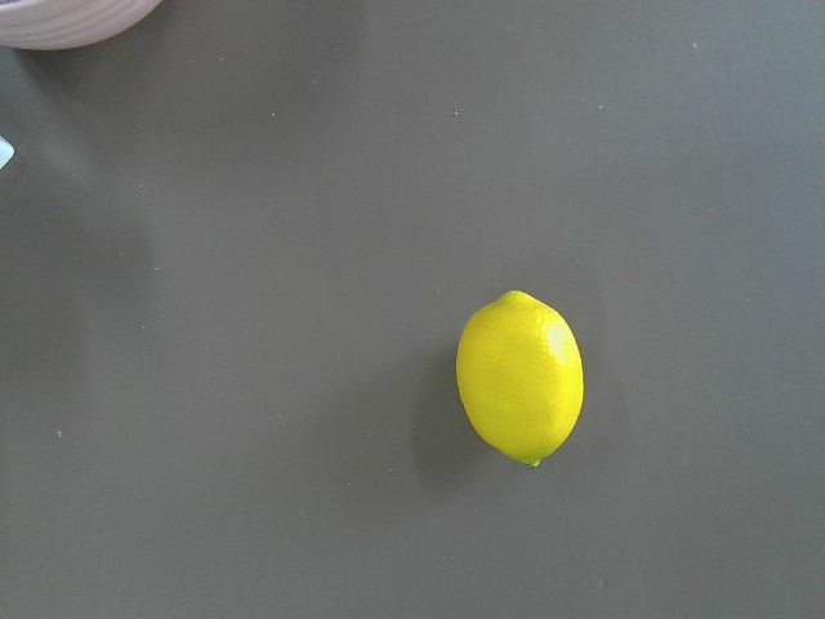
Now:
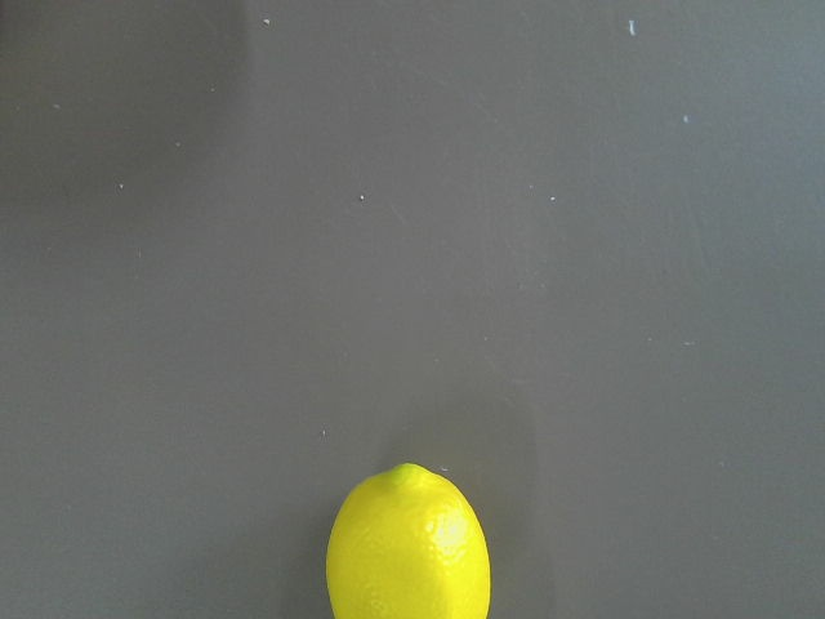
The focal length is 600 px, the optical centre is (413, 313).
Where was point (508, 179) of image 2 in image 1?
[566, 95]
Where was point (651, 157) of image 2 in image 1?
[672, 74]
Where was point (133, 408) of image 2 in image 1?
[288, 281]
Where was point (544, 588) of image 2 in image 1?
[618, 404]
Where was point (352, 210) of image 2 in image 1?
[449, 124]
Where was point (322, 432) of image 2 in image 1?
[437, 292]
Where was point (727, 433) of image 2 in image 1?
[750, 276]
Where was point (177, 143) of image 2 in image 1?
[314, 81]
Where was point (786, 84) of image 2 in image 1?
[767, 17]
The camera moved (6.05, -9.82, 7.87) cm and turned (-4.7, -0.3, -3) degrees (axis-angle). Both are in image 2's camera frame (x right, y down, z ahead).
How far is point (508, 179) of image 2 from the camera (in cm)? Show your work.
Match in image 1: (566, 95)
Lens distortion: small
Without the rotation = (566, 95) rotated by (4.7, 0.3, 3) degrees = (587, 46)
Disparity in y = 46 - 179 = -133 px
Pixels from centre = 46 - 313 = -267 px
Depth = (focal length * move down - pixels from centre * move ahead) / disparity = (600 * (-9.82) - (-267) * 7.87) / (-133) = (-5892 - (-2101.29)) / (-133) = -3790.71 / (-133) = 28.5 cm
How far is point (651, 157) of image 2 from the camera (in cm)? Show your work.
Match in image 1: (672, 74)
Lens distortion: small
Without the rotation = (672, 74) rotated by (4.7, 0.3, 3) degrees = (699, 29)
Disparity in y = 29 - 157 = -128 px
Pixels from centre = 29 - 313 = -284 px
Depth = (focal length * move down - pixels from centre * move ahead) / disparity = (600 * (-9.82) - (-284) * 7.87) / (-128) = (-5892 - (-2235.08)) / (-128) = -3656.92 / (-128) = 28.6 cm
